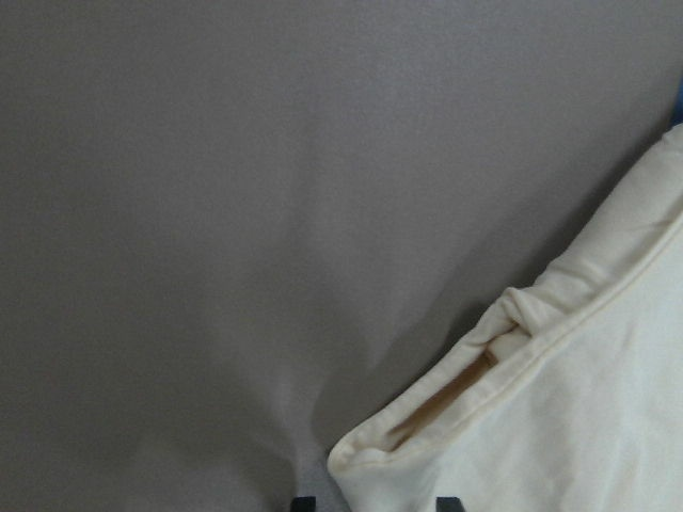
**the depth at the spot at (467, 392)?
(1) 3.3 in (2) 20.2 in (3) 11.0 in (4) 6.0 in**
(4) 6.0 in

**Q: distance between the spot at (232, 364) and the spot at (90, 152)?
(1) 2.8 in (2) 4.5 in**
(1) 2.8 in

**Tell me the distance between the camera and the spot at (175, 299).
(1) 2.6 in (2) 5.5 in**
(2) 5.5 in

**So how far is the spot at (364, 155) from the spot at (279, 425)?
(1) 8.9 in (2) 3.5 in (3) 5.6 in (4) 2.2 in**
(2) 3.5 in

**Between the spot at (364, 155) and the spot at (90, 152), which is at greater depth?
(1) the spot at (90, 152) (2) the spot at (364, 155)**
(2) the spot at (364, 155)

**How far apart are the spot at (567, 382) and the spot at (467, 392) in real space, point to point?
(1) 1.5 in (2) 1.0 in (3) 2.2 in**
(1) 1.5 in

